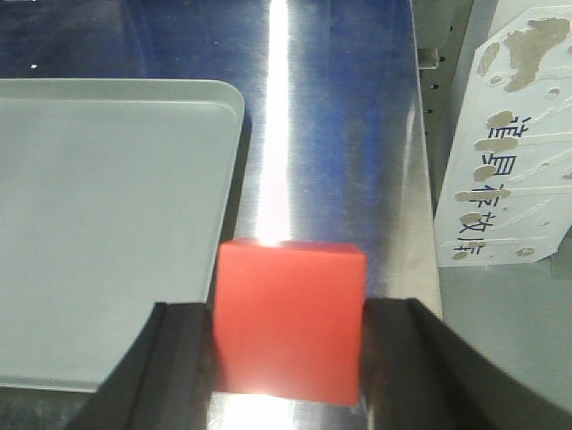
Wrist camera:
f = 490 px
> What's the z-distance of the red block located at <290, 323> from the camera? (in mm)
105 millimeters
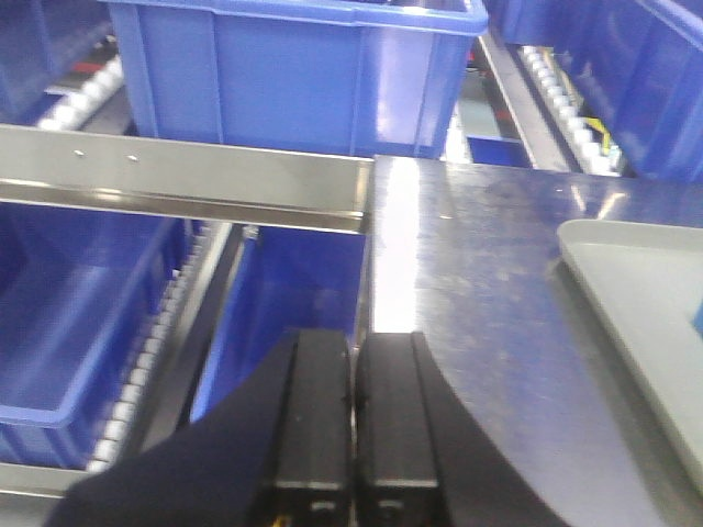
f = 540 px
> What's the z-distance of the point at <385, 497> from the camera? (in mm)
75 millimeters
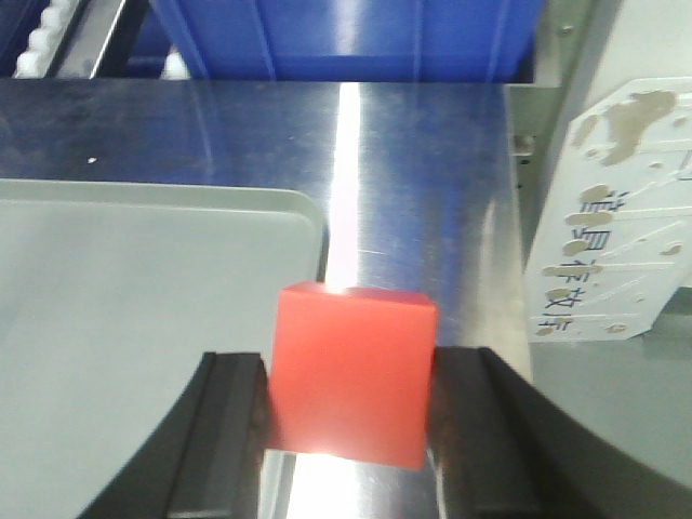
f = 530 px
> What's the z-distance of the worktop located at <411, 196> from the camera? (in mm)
408 millimeters
